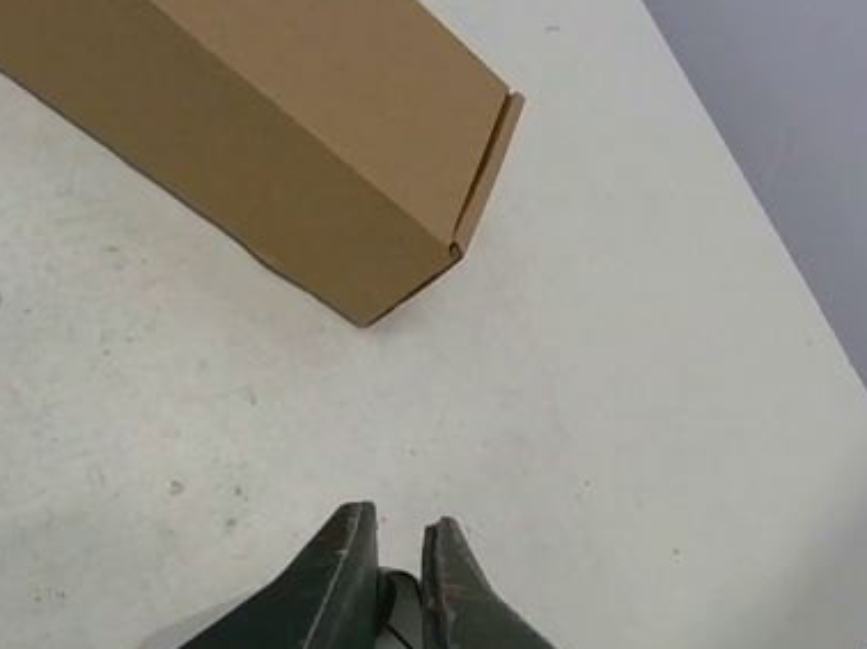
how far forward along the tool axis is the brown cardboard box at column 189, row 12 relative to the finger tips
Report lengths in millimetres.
147

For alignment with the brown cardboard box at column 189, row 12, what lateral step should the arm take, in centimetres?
5.8 to the left

